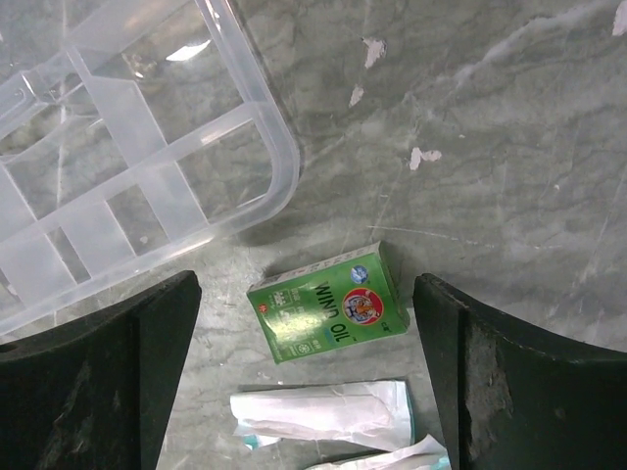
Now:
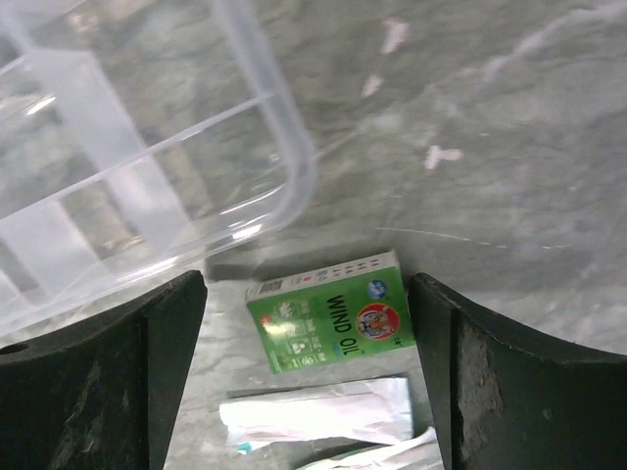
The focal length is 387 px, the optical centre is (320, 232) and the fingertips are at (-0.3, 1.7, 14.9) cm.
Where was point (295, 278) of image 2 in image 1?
[293, 271]
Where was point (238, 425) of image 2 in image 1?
[246, 418]
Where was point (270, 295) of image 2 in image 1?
[268, 285]
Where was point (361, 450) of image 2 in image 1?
[363, 457]
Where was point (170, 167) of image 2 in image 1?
[192, 172]
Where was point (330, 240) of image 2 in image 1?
[326, 237]
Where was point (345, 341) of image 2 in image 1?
[335, 327]
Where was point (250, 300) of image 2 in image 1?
[251, 291]
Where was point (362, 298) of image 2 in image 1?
[346, 283]
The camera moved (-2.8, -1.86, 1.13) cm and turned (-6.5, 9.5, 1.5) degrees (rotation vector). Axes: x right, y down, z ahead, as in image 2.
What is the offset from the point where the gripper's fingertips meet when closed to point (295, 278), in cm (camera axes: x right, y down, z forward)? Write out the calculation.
In image 1: (293, 271)
Lens distortion: small
With the camera's turn undone = (293, 271) rotated by (6.5, -9.5, -1.5) degrees = (228, 229)
Shift in x = 228 - 295 = -67 px
Pixels from centre = 228 - 320 = -92 px
Depth = (focal length * move right - pixels from centre * move ahead) / shift = (387 * (-2.8) - (-92) * 1.13) / (-67) = (-1083.6 - (-103.96)) / (-67) = -979.64 / (-67) = 14.6 cm
Right of the camera = (x - centre x) * depth / focal length = (295 - 320) * 14.6 / 387 = -0.9 cm
Down from the camera = (y - centre y) * depth / focal length = (278 - 232) * 14.6 / 387 = 1.7 cm
Offset = (right, down, depth) - fingertips = (-0.9, 1.7, 14.6) - (-0.3, 1.7, 14.9) = (-0.6, 0.0, -0.3) cm
Between the fingers? yes
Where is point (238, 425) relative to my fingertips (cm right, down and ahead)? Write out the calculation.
In image 1: (246, 418)
Lens distortion: small
With the camera's turn undone = (246, 418) rotated by (6.5, -9.5, -1.5) degrees = (186, 376)
Shift in x = 186 - 238 = -52 px
Pixels from centre = 186 - 320 = -134 px
Depth = (focal length * move right - pixels from centre * move ahead) / shift = (387 * (-2.8) - (-134) * 1.13) / (-52) = (-1083.6 - (-151.42)) / (-52) = -932.18 / (-52) = 17.9 cm
Right of the camera = (x - centre x) * depth / focal length = (238 - 320) * 17.9 / 387 = -3.8 cm
Down from the camera = (y - centre y) * depth / focal length = (425 - 232) * 17.9 / 387 = 8.9 cm
Offset = (right, down, depth) - fingertips = (-3.8, 8.9, 17.9) - (-0.3, 1.7, 14.9) = (-3.5, 7.2, 3.0) cm
Between the fingers? no
